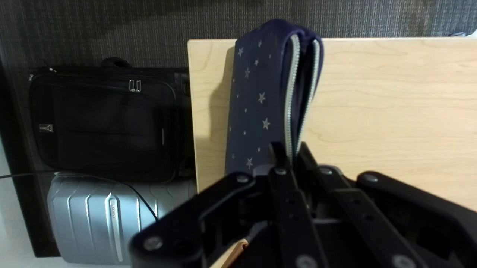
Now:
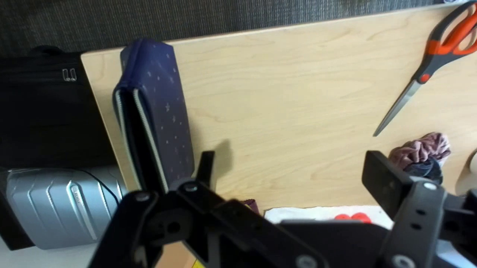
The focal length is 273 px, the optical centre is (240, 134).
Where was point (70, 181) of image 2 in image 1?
[111, 194]
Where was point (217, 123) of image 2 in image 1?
[318, 141]
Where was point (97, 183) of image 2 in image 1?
[136, 199]
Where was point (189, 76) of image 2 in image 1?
hidden
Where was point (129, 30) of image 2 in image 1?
hidden
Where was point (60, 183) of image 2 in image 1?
[101, 194]
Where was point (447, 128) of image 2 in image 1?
out of view
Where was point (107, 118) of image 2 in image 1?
[197, 117]
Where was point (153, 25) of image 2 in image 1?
hidden
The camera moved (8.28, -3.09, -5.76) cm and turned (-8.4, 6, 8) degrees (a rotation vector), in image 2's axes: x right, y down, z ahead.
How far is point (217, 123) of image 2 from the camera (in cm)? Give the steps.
Same point in image 1: (318, 141)
Lens distortion: small
With the camera's turn undone = (318, 141) rotated by (8.4, -6, -8) degrees = (286, 92)
Parallax in x = 286 - 217 = 69 px
Pixels from centre = 286 - 240 = 46 px
Depth = (focal length * move right - pixels from centre * move ahead) / parallax = (273 * 8.28 - 46 * (-5.76)) / 69 = (2260.44 - (-264.96)) / 69 = 2525.4 / 69 = 36.6 cm
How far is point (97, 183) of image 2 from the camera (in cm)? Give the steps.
Same point in image 1: (136, 199)
Lens distortion: small
With the camera's turn undone = (136, 199) rotated by (8.4, -6, -8) degrees = (113, 176)
Parallax in x = 113 - 97 = 16 px
Pixels from centre = 113 - 240 = -127 px
Depth = (focal length * move right - pixels from centre * move ahead) / parallax = (273 * 8.28 - (-127) * (-5.76)) / 16 = (2260.44 - 731.52) / 16 = 1528.92 / 16 = 95.6 cm
